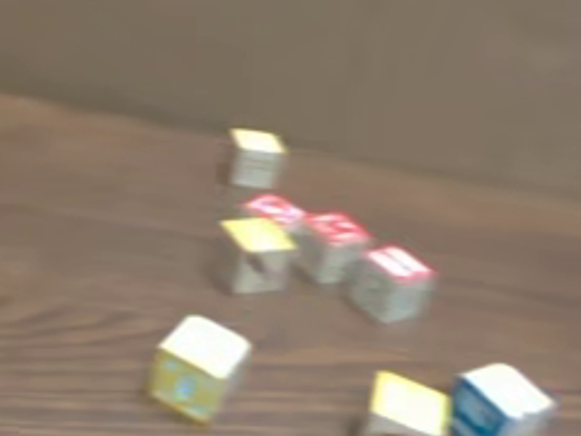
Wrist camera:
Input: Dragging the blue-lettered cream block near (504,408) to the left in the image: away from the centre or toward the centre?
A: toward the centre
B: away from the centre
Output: A
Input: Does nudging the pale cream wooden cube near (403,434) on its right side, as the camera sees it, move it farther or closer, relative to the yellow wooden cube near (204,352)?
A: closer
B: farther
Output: A
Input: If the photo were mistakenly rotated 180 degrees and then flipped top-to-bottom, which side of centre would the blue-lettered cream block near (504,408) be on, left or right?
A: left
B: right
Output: A
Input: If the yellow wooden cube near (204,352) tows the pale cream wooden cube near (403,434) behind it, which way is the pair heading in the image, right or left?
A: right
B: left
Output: B
